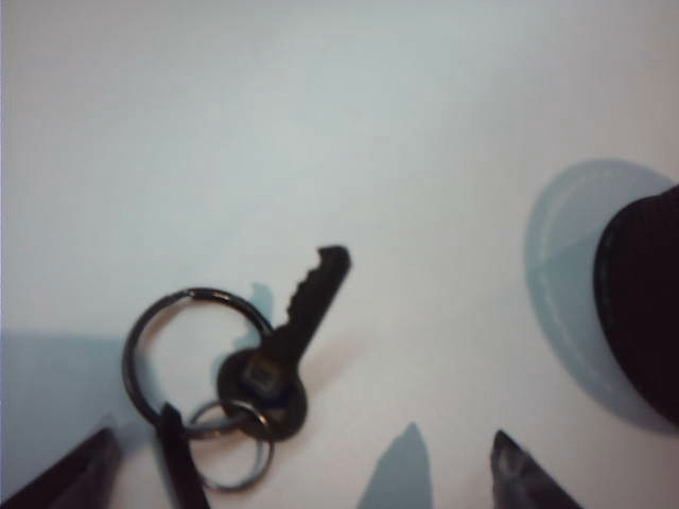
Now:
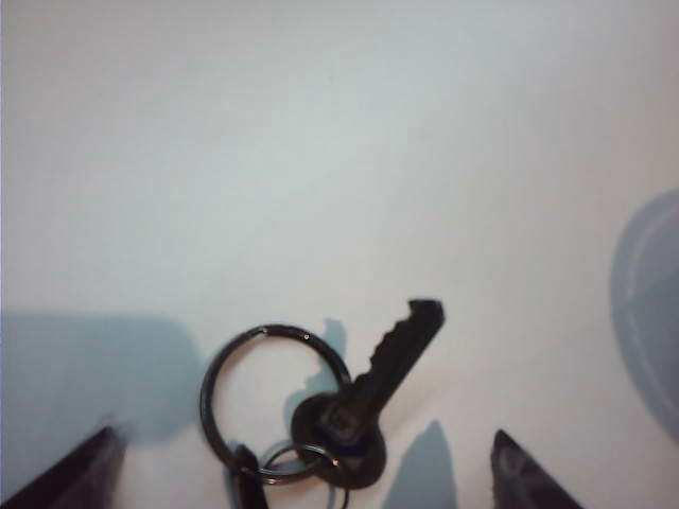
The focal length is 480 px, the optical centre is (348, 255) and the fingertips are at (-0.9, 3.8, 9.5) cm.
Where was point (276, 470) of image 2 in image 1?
[201, 424]
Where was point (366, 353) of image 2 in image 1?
[283, 306]
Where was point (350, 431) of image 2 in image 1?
[272, 382]
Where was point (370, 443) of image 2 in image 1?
[291, 393]
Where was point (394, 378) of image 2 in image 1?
[309, 325]
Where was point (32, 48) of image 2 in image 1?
out of view
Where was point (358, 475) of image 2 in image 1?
[281, 426]
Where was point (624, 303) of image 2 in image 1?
[537, 265]
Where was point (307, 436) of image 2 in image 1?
[232, 393]
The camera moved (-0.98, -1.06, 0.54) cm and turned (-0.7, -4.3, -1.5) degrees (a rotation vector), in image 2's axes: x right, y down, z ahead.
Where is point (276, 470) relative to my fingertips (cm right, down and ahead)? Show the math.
In image 1: (201, 424)
Lens distortion: small
Without the rotation = (201, 424) rotated by (0.7, 4.3, 1.5) degrees = (236, 411)
Parallax in y = 411 - 470 = -59 px
Pixels from centre = 411 - 255 = 156 px
Depth = (focal length * move down - pixels from centre * move ahead) / parallax = (480 * (-1.06) - 156 * 0.54) / (-59) = (-508.8 - 84.24) / (-59) = -593.04 / (-59) = 10.1 cm
Right of the camera = (x - centre x) * depth / focal length = (276 - 348) * 10.1 / 480 = -1.5 cm
Down from the camera = (y - centre y) * depth / focal length = (470 - 255) * 10.1 / 480 = 4.5 cm
Offset = (right, down, depth) - fingertips = (-1.5, 4.5, 10.1) - (-0.9, 3.8, 9.5) = (-0.6, 0.7, 0.6) cm
Would the fingertips close on that exact spot? yes
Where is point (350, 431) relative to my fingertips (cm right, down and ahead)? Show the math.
In image 1: (272, 382)
Lens distortion: small
Without the rotation = (272, 382) rotated by (0.7, 4.3, 1.5) degrees = (306, 373)
Parallax in y = 373 - 431 = -58 px
Pixels from centre = 373 - 255 = 118 px
Depth = (focal length * move down - pixels from centre * move ahead) / parallax = (480 * (-1.06) - 118 * 0.54) / (-58) = (-508.8 - 63.72) / (-58) = -572.52 / (-58) = 9.9 cm
Right of the camera = (x - centre x) * depth / focal length = (350 - 348) * 9.9 / 480 = 0.0 cm
Down from the camera = (y - centre y) * depth / focal length = (431 - 255) * 9.9 / 480 = 3.6 cm
Offset = (right, down, depth) - fingertips = (0.0, 3.6, 9.9) - (-0.9, 3.8, 9.5) = (0.9, -0.2, 0.4) cm
Would the fingertips close on that exact spot? yes
